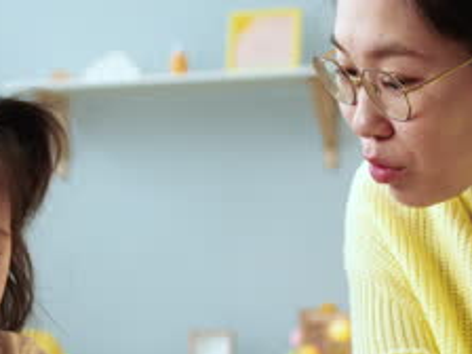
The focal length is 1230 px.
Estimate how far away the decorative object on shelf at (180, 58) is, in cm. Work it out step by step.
Endpoints: (178, 45), (179, 75)
Actual size ≈ 10.3 cm
Size in the image = √((179 - 178)² + (75 - 45)²) = 30 px
Depth = focal length · actual size / size in the image = 1230 · 10.3 / 30 = 422.3 cm
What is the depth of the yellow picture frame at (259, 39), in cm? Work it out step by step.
Endpoints: (226, 39), (302, 39)
Actual size ≈ 26.3 cm
Size in the image = 302 - 226 = 76 px
Depth = focal length · actual size / size in the image = 1230 · 26.3 / 76 = 425.6 cm
